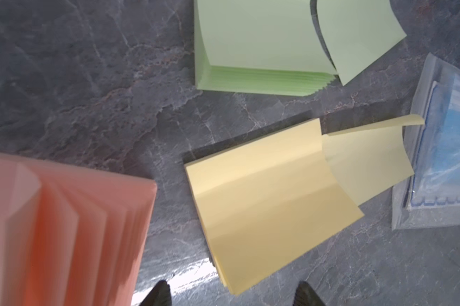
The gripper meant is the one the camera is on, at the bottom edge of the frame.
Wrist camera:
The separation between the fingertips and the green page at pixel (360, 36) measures 0.190 m.
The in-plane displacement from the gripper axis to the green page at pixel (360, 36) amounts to 0.100 m to the right and 0.086 m up.
